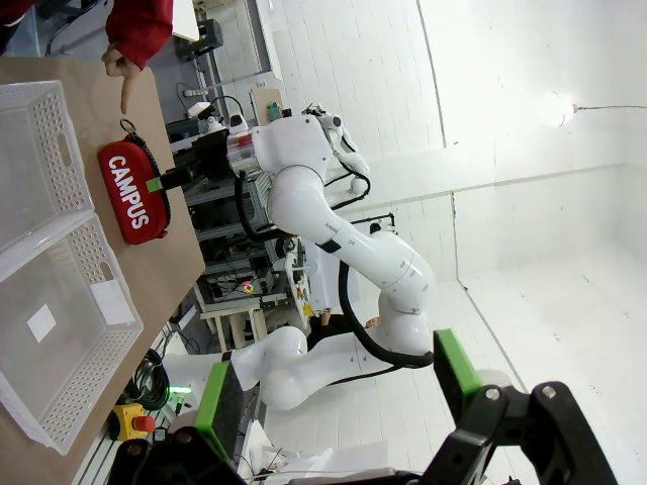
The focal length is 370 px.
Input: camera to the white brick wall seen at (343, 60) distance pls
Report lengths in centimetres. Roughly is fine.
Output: 369 centimetres
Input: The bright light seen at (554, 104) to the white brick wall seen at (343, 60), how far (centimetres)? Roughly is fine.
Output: 227 centimetres
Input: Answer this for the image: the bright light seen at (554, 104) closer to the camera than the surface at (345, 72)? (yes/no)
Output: Yes
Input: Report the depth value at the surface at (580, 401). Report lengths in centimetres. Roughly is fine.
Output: 225 centimetres
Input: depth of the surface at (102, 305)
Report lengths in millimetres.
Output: 540 millimetres
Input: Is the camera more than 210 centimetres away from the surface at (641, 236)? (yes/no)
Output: Yes
